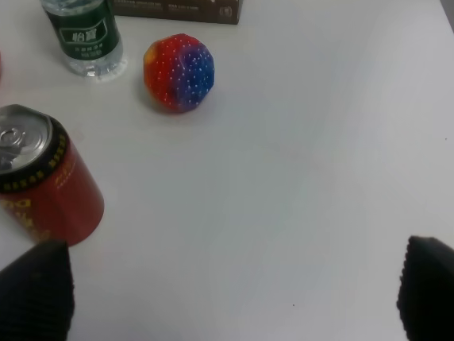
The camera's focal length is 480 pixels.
Could you tell me whether the ball would fit into a gap 40 millimetres wide? (yes/no)
no

Guess how far the ball is from the lens. Answer in mm.
Depth: 421 millimetres.

What's the depth to the bottle? Answer in mm.
About 433 millimetres from the camera.

